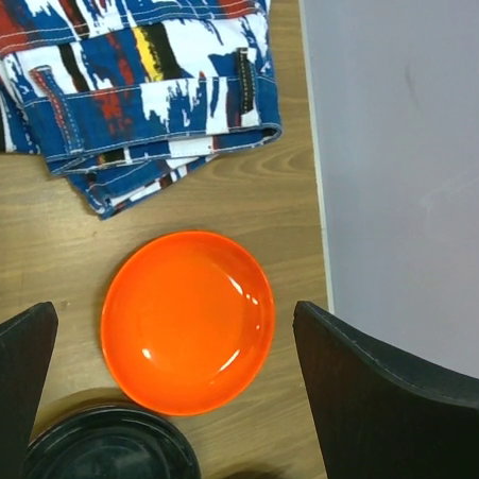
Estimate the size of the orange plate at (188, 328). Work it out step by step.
Actual size ≈ 14.9 cm
Edge pixels: (187, 232), (187, 414)
Apparent size = 414 - 232 = 182 px
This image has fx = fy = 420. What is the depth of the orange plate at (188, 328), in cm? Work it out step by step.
Distance = focal length · actual size / apparent size = 420 · 14.9 / 182 = 34.4 cm
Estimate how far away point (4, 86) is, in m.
0.272
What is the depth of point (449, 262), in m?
0.330
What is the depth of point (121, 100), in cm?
28.9
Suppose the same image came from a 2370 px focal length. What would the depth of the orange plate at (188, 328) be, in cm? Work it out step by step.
Distance = focal length · actual size / apparent size = 2370 · 14.9 / 182 = 194.0 cm
